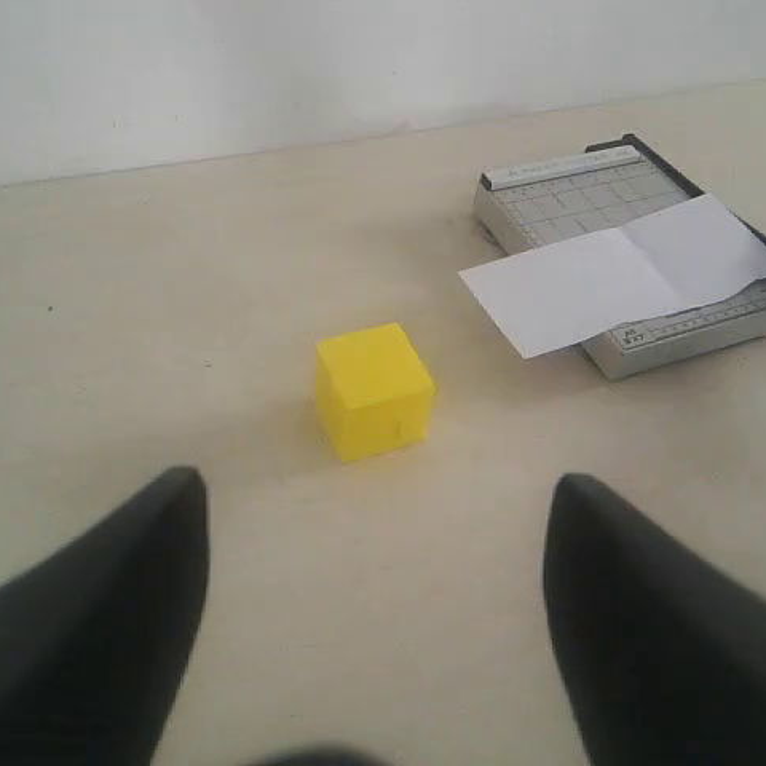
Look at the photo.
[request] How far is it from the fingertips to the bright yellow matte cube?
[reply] About 366 millimetres.
